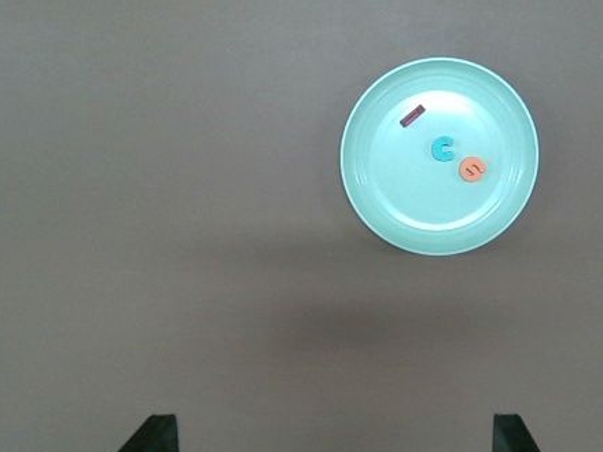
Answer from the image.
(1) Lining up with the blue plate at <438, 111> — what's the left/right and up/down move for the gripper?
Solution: The move is 0.078 m to the right and 0.143 m up.
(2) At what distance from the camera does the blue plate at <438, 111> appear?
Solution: Roughly 0.539 m from the viewpoint.
